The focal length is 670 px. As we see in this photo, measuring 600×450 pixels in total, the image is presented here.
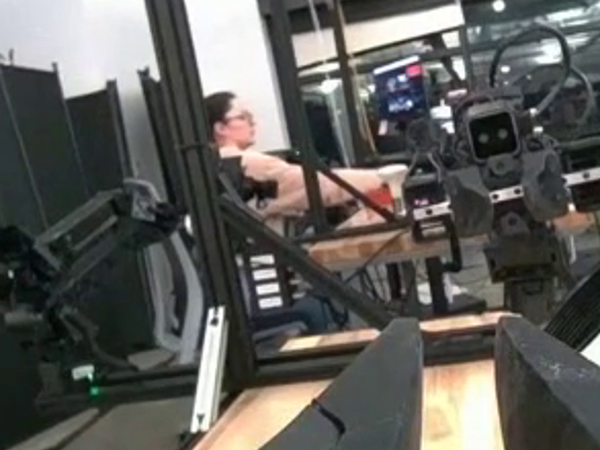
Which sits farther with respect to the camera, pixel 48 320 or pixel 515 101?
pixel 48 320

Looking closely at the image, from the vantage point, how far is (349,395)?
0.077 meters

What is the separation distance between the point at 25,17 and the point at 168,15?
10.850ft

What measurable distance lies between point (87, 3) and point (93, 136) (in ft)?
2.368

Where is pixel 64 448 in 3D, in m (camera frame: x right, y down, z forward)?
(-1.033, 1.004, 3.141)

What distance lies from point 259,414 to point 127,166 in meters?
3.278

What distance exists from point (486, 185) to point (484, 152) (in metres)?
0.033

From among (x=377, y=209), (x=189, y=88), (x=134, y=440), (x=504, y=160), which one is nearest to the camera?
(x=504, y=160)

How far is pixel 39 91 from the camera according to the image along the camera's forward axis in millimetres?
3669

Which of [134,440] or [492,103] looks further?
[134,440]

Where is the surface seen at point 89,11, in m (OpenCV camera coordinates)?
(-1.118, -1.157, 3.850)

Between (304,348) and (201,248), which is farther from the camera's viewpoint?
(304,348)

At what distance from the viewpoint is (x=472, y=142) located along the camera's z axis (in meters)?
0.589

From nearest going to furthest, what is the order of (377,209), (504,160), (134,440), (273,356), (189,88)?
1. (504,160)
2. (189,88)
3. (273,356)
4. (377,209)
5. (134,440)

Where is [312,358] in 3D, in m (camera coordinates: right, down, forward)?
(0.018, 0.169, 0.847)

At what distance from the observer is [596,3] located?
4.071 meters

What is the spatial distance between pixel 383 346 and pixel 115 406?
87.4 cm

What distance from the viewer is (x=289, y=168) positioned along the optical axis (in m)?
2.169

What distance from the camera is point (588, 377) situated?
0.254 ft

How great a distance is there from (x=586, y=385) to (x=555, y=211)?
0.496m

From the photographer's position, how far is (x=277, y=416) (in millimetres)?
719

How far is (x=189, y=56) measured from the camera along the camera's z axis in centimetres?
80.1

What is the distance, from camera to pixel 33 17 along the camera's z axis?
374.1cm
